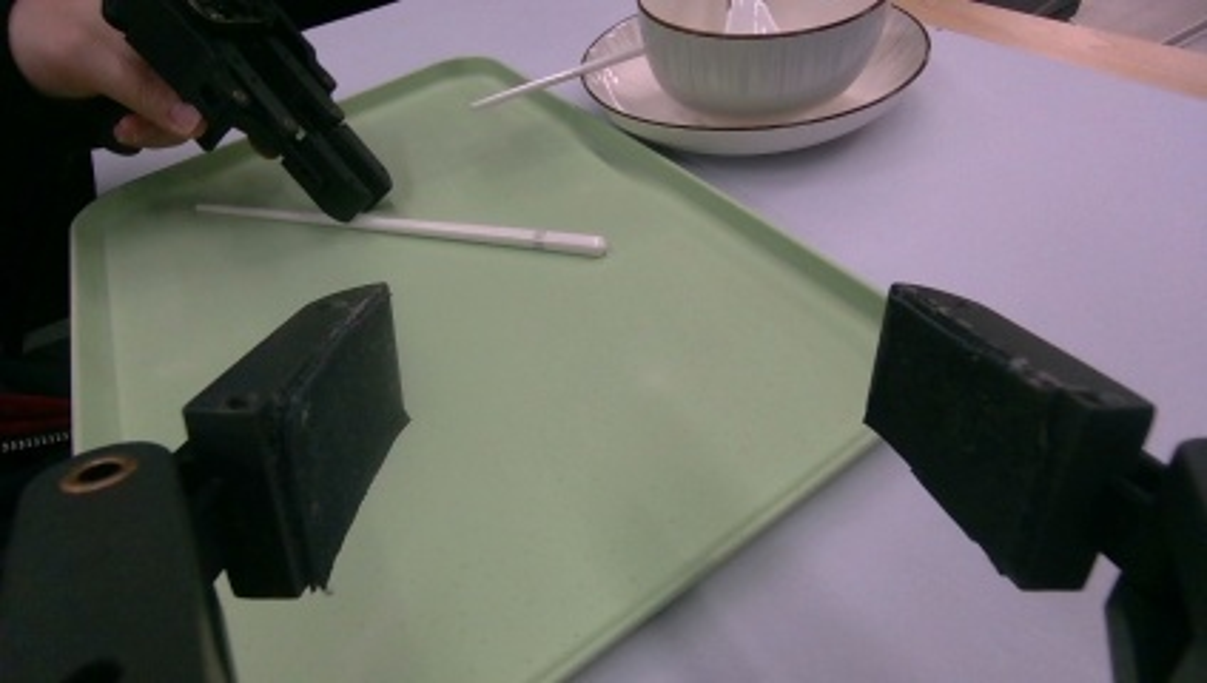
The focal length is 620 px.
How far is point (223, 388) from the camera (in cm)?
7.2
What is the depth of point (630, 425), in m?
0.21
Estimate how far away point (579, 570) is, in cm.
17.7
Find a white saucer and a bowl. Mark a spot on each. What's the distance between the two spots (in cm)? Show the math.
White saucer: pixel (647, 101), depth ≈ 33.8 cm
Bowl: pixel (770, 66), depth ≈ 26.0 cm
Difference in the image plane ≈ 4.9 cm
Depth difference = 33.8 - 26.0 = 7.8 cm
Distance = sqrt(difference in the image plane^2 + depth difference^2) = sqrt(4.9^2 + 7.8^2) = 9.2 cm
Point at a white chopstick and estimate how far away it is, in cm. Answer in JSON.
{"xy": [547, 240], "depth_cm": 27.8}
